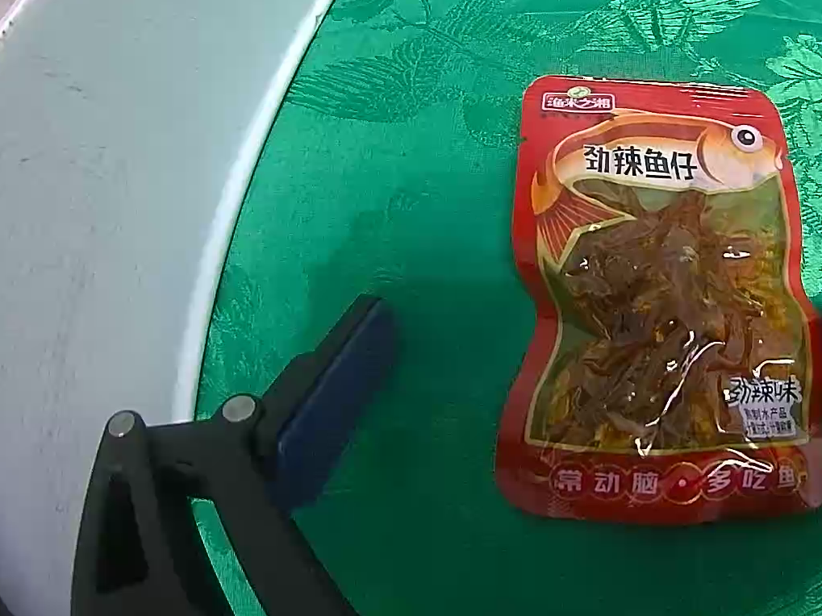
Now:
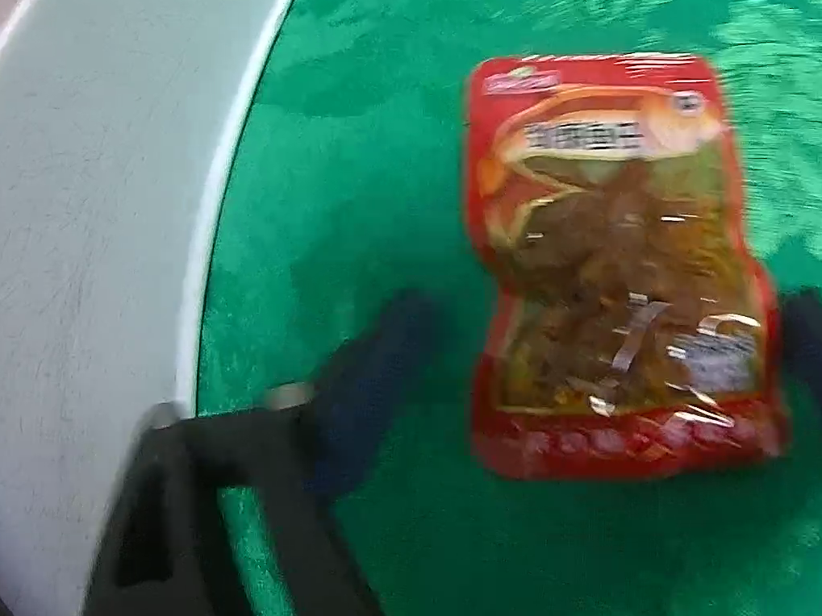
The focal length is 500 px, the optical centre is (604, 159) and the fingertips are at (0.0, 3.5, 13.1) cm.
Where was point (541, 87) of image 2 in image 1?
[598, 109]
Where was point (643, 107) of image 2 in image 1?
[700, 138]
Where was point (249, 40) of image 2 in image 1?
[284, 38]
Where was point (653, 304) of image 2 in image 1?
[703, 342]
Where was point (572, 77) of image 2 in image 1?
[628, 101]
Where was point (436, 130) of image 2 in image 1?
[475, 144]
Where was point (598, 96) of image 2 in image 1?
[656, 123]
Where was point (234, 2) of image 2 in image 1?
out of view
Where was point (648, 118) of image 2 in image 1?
[706, 149]
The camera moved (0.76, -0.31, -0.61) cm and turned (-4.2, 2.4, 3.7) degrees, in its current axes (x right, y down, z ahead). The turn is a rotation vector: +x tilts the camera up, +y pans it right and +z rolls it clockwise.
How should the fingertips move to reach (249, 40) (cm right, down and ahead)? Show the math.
In image 1: (284, 38)
Lens distortion: too large to triangulate
Estimated depth ≈ 15.4 cm
Right of the camera ≈ -13.8 cm
Down from the camera ≈ -4.6 cm
From the fingertips = (right, down, depth) - fingertips = (-13.8, -4.6, 15.4) - (0.0, 3.5, 13.1) = (-13.8, -8.1, 2.3) cm
Between the fingers? no
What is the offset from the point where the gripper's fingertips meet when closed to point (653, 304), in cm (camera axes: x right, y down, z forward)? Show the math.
In image 1: (703, 342)
Lens distortion: too large to triangulate
Estimated depth ≈ 10.7 cm
Right of the camera = (x - centre x) * depth / focal length = (653 - 604) * 10.7 / 500 = 1.0 cm
Down from the camera = (y - centre y) * depth / focal length = (304 - 159) * 10.7 / 500 = 3.1 cm
From the fingertips = (right, down, depth) - fingertips = (1.0, 3.1, 10.7) - (0.0, 3.5, 13.1) = (1.0, -0.4, -2.4) cm
Between the fingers? yes
